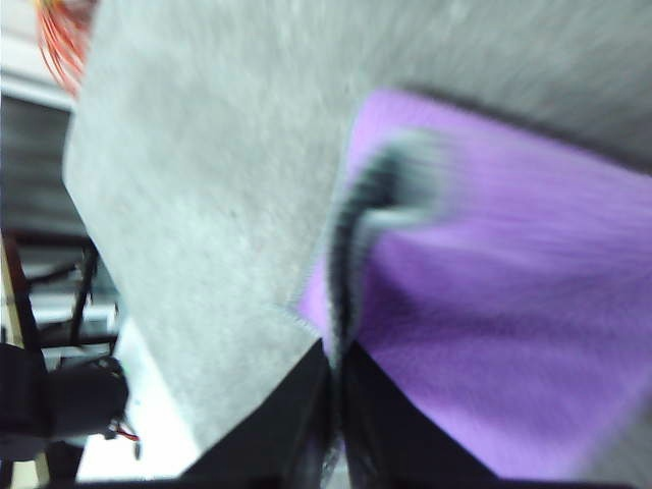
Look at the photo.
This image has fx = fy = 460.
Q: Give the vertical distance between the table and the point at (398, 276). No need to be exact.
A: 1 inch
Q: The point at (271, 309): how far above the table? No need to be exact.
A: 0 inches
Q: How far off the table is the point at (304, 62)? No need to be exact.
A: 0 inches
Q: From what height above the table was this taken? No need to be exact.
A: 6 inches
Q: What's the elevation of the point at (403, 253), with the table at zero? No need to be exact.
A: 1 inch
